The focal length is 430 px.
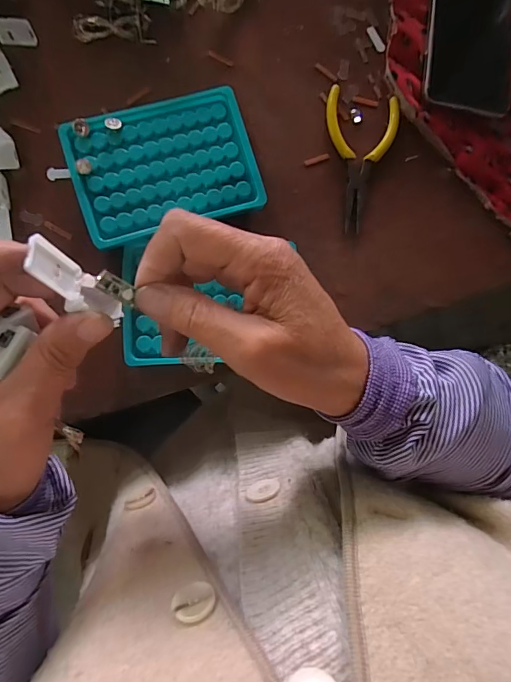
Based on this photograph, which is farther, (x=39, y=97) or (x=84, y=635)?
(x=39, y=97)

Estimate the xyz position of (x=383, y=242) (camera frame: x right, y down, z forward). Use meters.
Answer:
(0.108, -0.083, 0.365)

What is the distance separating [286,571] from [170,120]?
318mm

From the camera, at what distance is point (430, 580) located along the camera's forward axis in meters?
0.201

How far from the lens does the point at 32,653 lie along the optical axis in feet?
0.820

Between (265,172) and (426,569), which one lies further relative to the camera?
(265,172)

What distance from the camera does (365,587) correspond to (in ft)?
0.672

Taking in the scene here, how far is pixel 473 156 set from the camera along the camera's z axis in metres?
0.371

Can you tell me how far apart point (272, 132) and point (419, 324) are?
0.714m

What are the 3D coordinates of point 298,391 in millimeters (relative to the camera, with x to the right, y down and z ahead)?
(20, 24, 205)

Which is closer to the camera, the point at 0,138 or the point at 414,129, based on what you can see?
the point at 0,138

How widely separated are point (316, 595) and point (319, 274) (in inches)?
8.95

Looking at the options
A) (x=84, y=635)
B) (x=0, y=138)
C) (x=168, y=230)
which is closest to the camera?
(x=168, y=230)

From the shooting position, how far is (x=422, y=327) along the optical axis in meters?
0.966

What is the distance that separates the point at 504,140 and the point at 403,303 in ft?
0.554

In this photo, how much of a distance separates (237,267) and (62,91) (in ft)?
0.875

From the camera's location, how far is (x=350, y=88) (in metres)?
0.371

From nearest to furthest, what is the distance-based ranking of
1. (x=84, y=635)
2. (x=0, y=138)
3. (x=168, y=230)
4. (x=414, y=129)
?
1. (x=168, y=230)
2. (x=84, y=635)
3. (x=0, y=138)
4. (x=414, y=129)

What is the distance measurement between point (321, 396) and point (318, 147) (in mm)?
245

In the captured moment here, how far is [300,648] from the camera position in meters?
0.202

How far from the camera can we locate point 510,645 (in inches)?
6.81

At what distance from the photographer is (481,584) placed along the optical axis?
19.7cm

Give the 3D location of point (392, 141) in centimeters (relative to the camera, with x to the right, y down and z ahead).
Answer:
(11.7, -17.0, 36.8)
